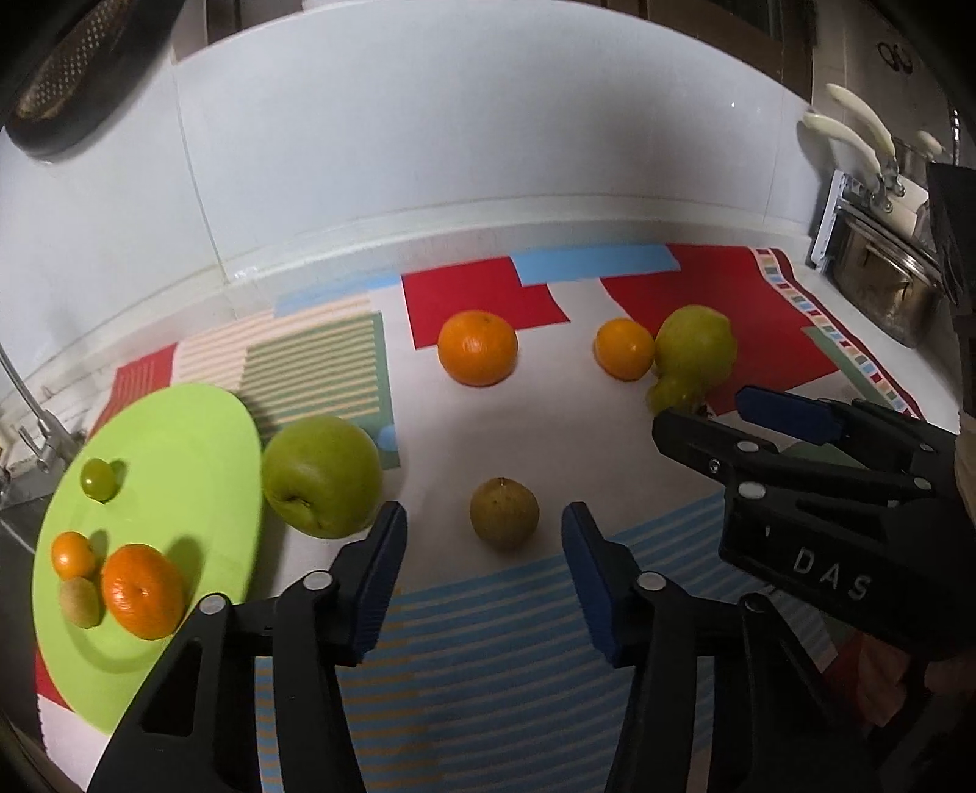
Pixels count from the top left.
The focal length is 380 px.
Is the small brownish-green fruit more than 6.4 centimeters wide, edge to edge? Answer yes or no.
no
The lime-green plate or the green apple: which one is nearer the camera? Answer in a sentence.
Weighing the lime-green plate against the green apple for camera distance, the nearer is the green apple.
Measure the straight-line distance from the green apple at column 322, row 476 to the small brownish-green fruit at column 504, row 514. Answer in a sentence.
The Euclidean distance from the green apple to the small brownish-green fruit measures 6.5 centimeters.
